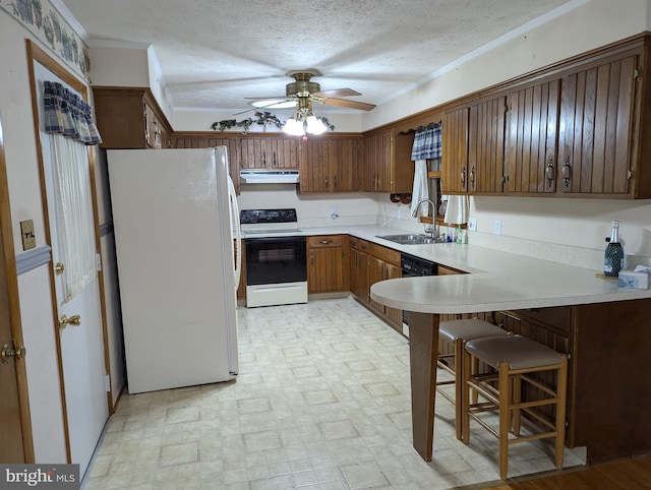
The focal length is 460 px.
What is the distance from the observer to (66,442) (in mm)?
2061

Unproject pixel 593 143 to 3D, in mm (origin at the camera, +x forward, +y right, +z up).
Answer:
(2424, 1427, 539)

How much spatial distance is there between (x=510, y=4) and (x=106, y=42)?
8.50 feet

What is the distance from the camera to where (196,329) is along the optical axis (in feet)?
11.0

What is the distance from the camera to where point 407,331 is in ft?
14.1

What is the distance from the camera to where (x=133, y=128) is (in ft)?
10.4

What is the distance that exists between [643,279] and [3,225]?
2762 millimetres

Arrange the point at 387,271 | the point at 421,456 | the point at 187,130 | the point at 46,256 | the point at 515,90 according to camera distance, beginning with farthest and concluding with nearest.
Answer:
the point at 187,130 → the point at 387,271 → the point at 515,90 → the point at 421,456 → the point at 46,256

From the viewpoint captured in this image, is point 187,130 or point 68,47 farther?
point 187,130

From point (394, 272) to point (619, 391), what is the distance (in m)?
2.20

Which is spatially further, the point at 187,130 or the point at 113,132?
the point at 187,130

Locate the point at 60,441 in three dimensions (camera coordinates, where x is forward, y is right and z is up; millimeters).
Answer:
(1995, -1161, -863)

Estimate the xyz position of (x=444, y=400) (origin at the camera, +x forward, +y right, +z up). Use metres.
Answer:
(3.11, 0.81, -1.06)

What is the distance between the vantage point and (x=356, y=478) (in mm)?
2279

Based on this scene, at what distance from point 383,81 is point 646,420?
3.43 meters

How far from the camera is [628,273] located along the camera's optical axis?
2311 mm

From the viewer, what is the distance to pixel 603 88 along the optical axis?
7.74ft

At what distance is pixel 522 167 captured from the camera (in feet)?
9.70

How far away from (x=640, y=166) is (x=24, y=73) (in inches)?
110

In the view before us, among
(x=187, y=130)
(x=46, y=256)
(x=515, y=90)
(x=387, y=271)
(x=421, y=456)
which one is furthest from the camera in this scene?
(x=187, y=130)

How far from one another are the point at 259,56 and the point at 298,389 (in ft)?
8.23

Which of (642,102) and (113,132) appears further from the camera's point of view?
(113,132)

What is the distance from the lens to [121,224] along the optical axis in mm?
3154
